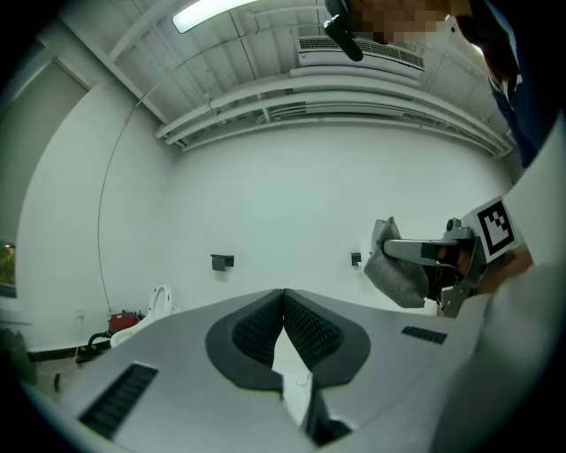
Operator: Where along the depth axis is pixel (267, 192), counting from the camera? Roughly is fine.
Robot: The depth of pixel (267, 192) is 1.3 m.
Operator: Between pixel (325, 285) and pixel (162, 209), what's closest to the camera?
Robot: When pixel (325, 285) and pixel (162, 209) are compared by distance to the camera, the closer is pixel (325, 285).
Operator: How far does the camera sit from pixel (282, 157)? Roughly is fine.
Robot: The distance between the lens and pixel (282, 157) is 1.4 m.
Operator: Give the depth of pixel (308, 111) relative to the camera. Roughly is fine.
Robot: The picture puts pixel (308, 111) at a depth of 1.3 m.
